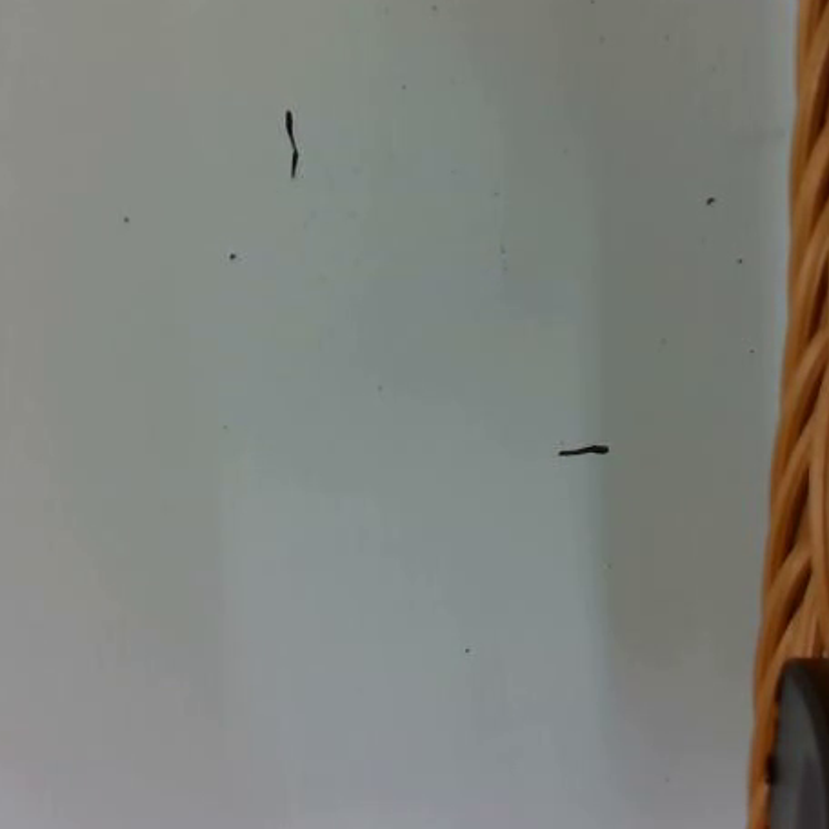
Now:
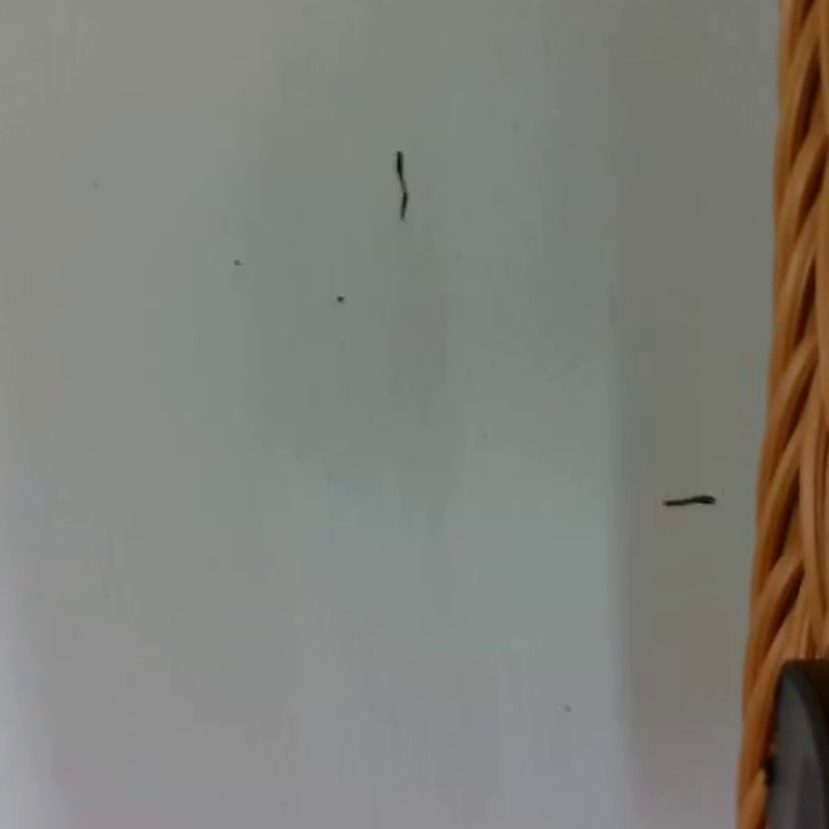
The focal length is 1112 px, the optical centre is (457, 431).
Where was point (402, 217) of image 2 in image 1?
[293, 177]
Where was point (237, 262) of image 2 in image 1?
[127, 218]
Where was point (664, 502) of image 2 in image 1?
[559, 453]
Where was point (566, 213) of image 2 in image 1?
[455, 171]
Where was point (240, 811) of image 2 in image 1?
[145, 756]
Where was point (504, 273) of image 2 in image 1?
[395, 230]
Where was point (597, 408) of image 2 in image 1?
[490, 361]
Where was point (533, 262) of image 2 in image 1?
[424, 219]
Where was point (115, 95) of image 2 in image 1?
out of view
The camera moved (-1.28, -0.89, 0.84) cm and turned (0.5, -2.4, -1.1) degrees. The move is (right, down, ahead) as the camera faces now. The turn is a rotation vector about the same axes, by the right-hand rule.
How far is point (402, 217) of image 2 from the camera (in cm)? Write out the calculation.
Same point in image 1: (293, 177)
Lens distortion: small
Corrected for the turn = (293, 177) rotated by (-0.5, 2.4, 1.1) degrees = (345, 186)
Parallax in x = 345 − 402 = -57 px
Pixels from centre = 345 − 457 = -112 px
Depth = (focal length × move right − pixels from centre × move ahead) ÷ parallax = (1112 × (-1.28) − (-112) × 0.84) ÷ (-57) = (-1423.36 − (-94.08)) ÷ (-57) = -1329.28 ÷ (-57) = 23.3 cm
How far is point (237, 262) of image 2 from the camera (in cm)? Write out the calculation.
Same point in image 1: (127, 218)
Lens distortion: small
Corrected for the turn = (127, 218) rotated by (-0.5, 2.4, 1.1) degrees = (182, 225)
Parallax in x = 182 − 237 = -55 px
Pixels from centre = 182 − 457 = -275 px
Depth = (focal length × move right − pixels from centre × move ahead) ÷ parallax = (1112 × (-1.28) − (-275) × 0.84) ÷ (-55) = (-1423.36 − (-231)) ÷ (-55) = -1192.36 ÷ (-55) = 21.7 cm
